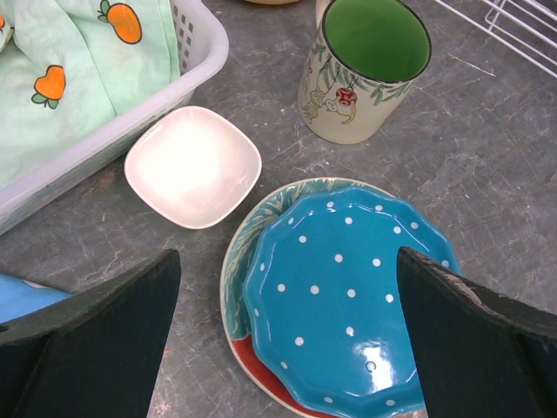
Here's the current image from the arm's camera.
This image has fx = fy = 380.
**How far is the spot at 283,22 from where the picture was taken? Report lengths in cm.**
45.1 cm

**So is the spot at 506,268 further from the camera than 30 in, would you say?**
no

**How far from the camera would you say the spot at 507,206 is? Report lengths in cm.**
42.0 cm

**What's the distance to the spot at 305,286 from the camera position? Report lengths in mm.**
329 mm

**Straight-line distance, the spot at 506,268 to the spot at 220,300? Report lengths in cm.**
30.5 cm

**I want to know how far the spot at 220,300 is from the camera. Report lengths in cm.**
31.6 cm

